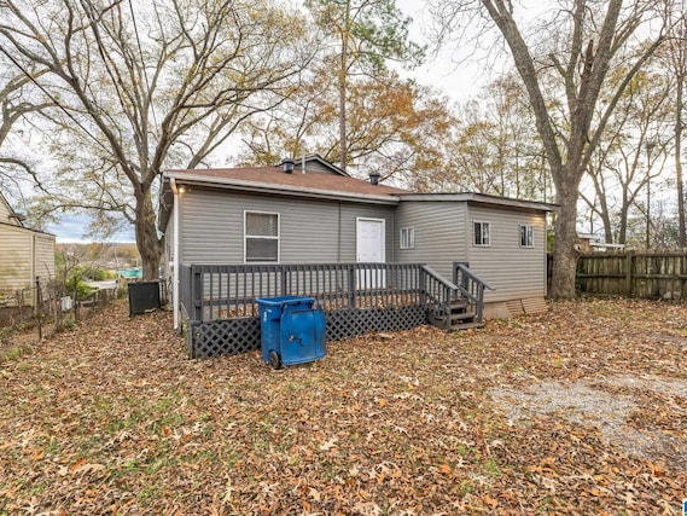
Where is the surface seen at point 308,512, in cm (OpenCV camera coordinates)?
(-24, 173, 235)

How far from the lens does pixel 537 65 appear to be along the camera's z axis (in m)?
14.9

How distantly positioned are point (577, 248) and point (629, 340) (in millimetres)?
6149

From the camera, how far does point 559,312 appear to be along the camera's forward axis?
979 centimetres

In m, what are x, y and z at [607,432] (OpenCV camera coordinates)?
(2.48, 1.63, 3.26)

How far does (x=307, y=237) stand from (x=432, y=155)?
13.2 meters

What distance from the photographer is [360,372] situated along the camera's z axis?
494 centimetres

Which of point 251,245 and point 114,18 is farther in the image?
point 114,18

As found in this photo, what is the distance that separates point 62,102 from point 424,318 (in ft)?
55.3

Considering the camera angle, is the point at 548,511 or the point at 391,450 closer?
the point at 548,511

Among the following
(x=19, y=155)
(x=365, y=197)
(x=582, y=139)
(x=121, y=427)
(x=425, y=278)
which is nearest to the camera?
(x=121, y=427)

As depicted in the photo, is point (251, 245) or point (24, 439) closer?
point (24, 439)

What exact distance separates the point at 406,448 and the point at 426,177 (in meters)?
18.3

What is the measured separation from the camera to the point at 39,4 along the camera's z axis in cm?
889

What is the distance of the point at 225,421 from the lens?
11.8 feet

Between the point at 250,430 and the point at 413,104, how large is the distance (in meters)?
19.4

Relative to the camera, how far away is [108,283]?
19.9m

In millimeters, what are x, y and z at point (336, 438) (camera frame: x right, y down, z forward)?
(-67, 1673, 3219)

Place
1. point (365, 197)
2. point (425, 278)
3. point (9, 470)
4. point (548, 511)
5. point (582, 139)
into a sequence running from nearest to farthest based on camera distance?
1. point (548, 511)
2. point (9, 470)
3. point (425, 278)
4. point (365, 197)
5. point (582, 139)

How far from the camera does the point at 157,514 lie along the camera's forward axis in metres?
2.37

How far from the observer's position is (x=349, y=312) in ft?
22.5

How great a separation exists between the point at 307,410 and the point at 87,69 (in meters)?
13.9

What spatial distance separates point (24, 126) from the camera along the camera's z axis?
634 inches
